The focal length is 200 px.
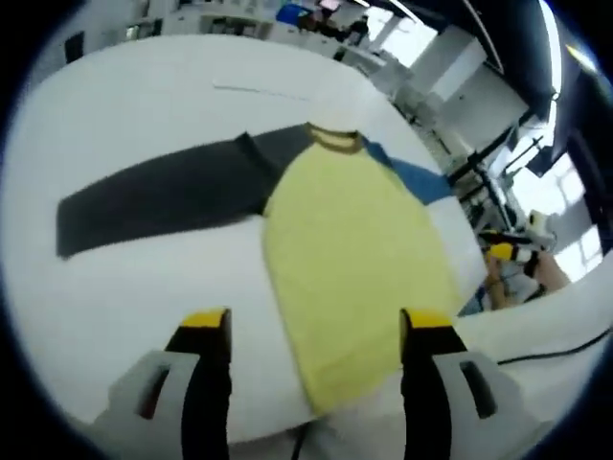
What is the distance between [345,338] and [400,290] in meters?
0.122

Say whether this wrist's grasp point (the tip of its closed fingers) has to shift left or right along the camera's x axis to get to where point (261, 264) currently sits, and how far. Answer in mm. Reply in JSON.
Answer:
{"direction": "left", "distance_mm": 55}

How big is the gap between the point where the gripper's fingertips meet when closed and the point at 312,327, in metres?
0.098

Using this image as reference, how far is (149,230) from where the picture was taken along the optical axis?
0.168 metres

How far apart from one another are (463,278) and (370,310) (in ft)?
1.047

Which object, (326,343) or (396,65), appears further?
(396,65)

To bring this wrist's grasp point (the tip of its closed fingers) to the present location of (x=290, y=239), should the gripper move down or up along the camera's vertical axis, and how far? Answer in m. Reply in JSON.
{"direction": "up", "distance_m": 0.034}

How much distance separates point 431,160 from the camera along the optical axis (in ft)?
2.073

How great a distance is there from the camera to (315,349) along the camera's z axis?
0.190 meters

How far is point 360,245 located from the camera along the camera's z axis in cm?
28.3

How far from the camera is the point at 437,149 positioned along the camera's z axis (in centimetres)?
344.0

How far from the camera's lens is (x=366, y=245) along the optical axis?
11.32 inches

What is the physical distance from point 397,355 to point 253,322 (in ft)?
0.654

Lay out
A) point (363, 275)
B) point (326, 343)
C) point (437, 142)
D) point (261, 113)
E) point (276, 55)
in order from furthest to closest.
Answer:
point (437, 142), point (276, 55), point (261, 113), point (363, 275), point (326, 343)

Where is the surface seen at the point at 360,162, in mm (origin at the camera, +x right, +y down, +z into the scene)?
(92, -125, 386)

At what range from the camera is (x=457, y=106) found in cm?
320.7

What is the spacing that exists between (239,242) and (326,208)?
13.0 centimetres

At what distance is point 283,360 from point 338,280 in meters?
0.116

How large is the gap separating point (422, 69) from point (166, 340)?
496.7cm

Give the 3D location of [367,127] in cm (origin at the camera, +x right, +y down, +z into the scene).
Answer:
(14.4, -26.4, 49.6)

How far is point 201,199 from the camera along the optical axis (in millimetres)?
212

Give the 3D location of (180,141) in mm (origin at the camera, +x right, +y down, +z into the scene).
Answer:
(-197, -123, 234)

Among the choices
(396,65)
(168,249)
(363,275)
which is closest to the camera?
(168,249)

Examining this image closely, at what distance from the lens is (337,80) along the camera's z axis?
25.00 inches

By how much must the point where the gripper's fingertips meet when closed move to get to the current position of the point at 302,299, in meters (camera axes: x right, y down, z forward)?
(-0.011, 0.031, 0.088)

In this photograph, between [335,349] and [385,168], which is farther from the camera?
[385,168]
